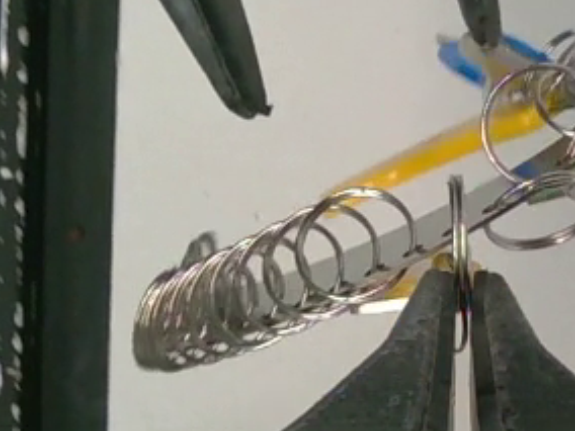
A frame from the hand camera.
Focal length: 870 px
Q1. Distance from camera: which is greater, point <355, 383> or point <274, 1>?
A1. Point <274, 1>

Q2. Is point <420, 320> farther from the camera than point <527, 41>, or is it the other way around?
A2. Point <527, 41>

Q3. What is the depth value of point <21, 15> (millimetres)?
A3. 438 millimetres

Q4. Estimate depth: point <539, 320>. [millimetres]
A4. 471 millimetres

